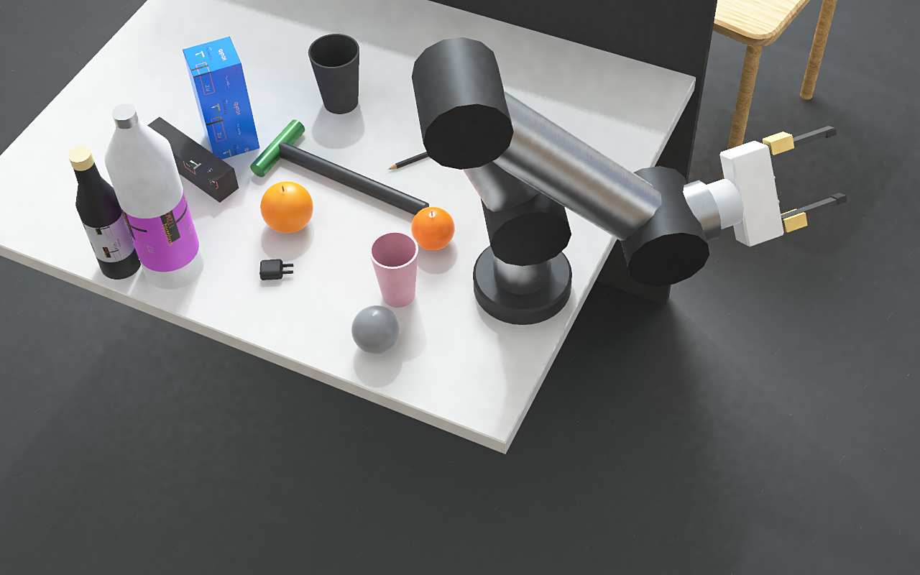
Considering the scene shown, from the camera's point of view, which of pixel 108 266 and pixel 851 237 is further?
pixel 851 237

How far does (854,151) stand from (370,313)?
4.932 ft

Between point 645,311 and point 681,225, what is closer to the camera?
point 681,225

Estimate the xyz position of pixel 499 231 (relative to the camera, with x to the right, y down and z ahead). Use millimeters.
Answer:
(50, -71, 1624)

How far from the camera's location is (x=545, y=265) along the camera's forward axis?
1734mm

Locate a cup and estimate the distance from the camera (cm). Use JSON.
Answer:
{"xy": [391, 257], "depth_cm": 178.9}

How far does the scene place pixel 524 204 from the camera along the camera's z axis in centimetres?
161.4

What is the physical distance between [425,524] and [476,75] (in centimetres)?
103.7

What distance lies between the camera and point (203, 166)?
6.299 feet

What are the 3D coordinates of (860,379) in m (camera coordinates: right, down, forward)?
(0.766, 0.175, 2.427)

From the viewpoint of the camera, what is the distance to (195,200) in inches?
76.34

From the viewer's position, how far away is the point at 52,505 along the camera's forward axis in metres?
2.310

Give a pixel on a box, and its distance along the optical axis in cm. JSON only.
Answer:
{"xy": [198, 162], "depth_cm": 192.5}

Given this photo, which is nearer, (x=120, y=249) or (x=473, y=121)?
(x=473, y=121)

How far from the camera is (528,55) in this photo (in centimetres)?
211.9

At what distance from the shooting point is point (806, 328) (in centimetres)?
250.4

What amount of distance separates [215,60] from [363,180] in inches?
10.98

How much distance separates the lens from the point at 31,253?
74.17 inches

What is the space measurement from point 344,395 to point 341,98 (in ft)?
2.177
